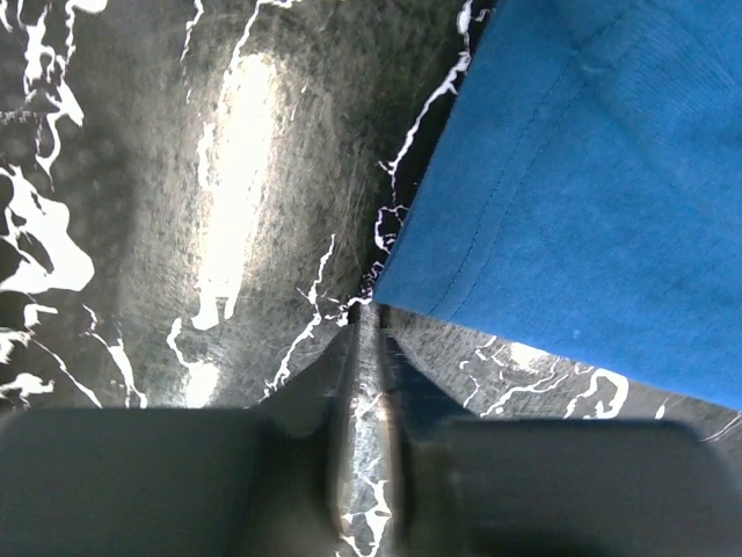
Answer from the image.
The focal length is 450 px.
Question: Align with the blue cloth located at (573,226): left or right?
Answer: Right

